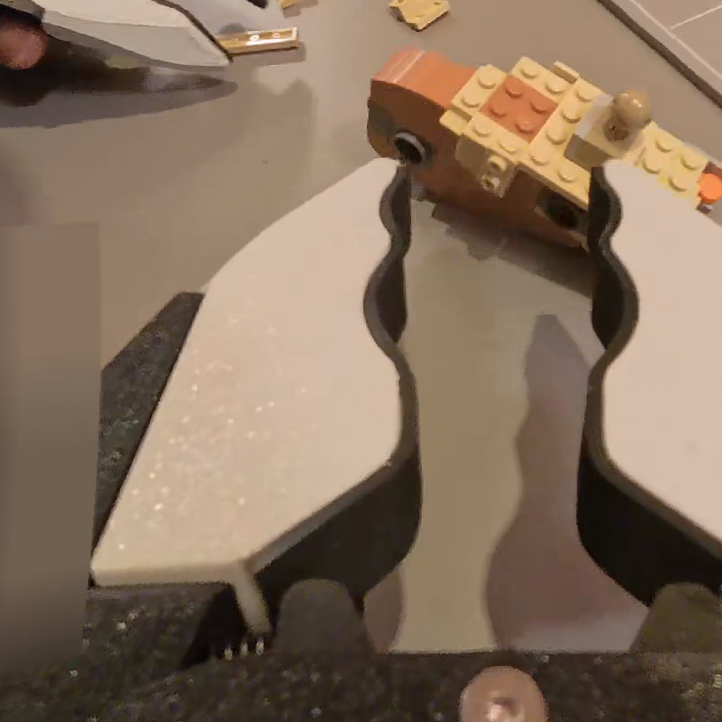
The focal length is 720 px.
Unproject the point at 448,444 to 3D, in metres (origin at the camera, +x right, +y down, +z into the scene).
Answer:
(0.024, 0.019, 0.185)

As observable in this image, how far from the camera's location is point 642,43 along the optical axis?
0.758 ft

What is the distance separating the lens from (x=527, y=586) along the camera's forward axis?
166mm

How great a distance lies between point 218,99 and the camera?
263 millimetres

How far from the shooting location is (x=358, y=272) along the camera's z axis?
0.324 ft

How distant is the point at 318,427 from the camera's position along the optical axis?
8.0cm

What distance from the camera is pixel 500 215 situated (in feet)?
0.668

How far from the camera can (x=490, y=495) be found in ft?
0.580

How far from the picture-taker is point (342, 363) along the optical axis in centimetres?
8.7

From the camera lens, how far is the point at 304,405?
0.083 metres

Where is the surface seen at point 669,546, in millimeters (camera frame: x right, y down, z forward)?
(30, 17, 68)
